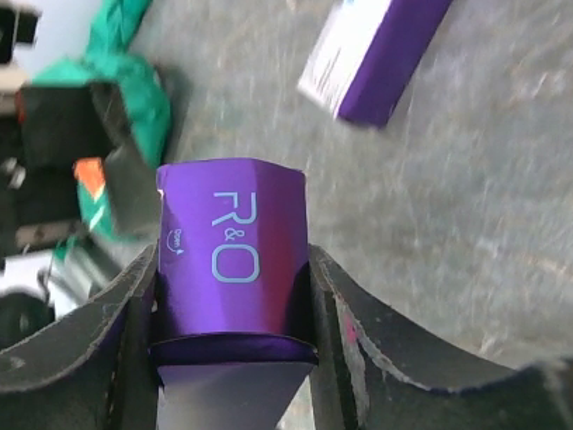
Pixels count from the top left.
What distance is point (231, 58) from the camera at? 49.3 centimetres.
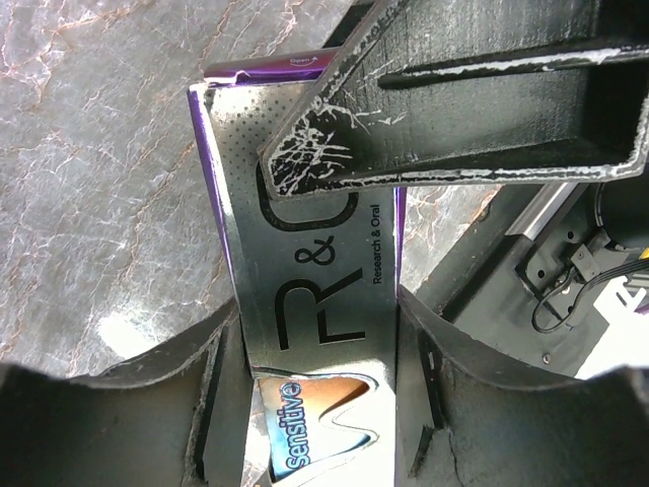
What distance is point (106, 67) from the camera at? 21.5 centimetres.
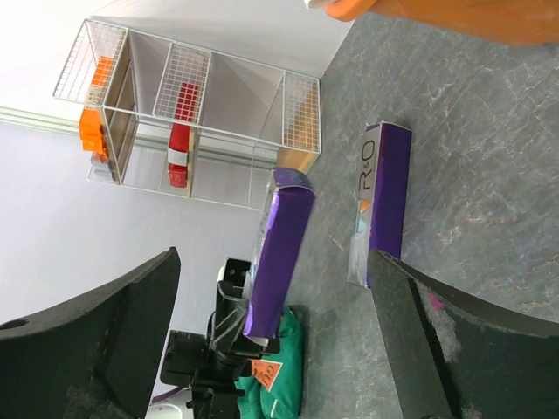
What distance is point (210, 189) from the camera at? 99.8 centimetres.
